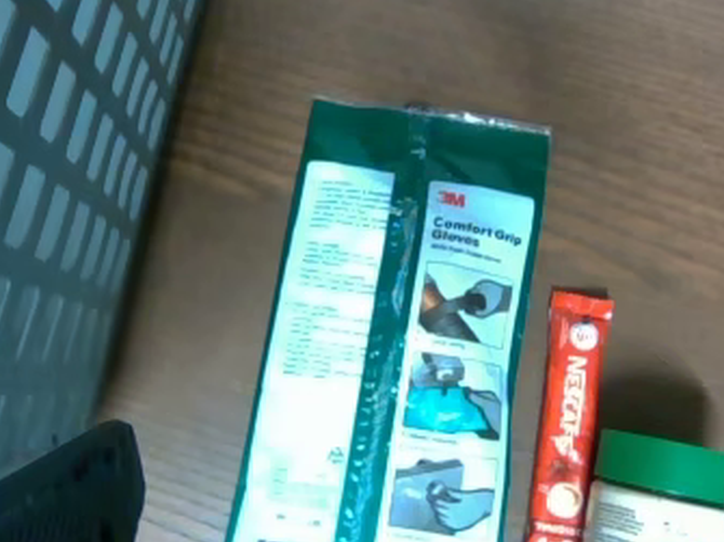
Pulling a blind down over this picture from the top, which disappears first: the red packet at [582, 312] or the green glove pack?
the red packet

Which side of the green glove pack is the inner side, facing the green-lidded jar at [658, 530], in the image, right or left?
right

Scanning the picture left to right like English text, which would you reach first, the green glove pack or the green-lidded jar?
the green glove pack

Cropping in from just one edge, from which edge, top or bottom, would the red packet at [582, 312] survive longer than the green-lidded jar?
bottom

